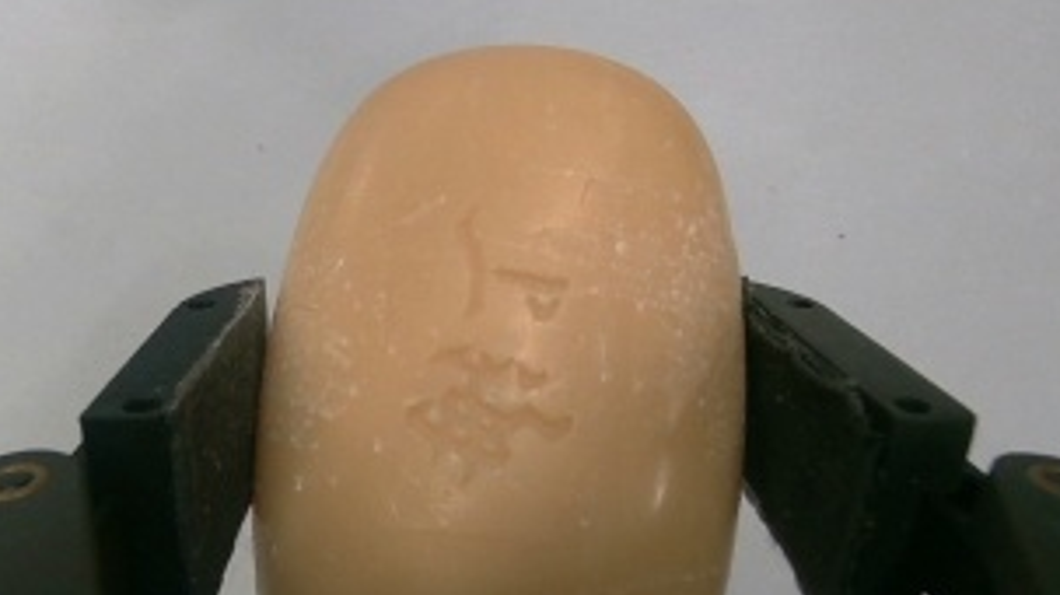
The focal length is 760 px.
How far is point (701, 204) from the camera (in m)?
0.10
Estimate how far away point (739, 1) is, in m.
0.20
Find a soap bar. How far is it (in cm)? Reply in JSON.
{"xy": [502, 407], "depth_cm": 7.9}
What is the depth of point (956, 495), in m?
0.07
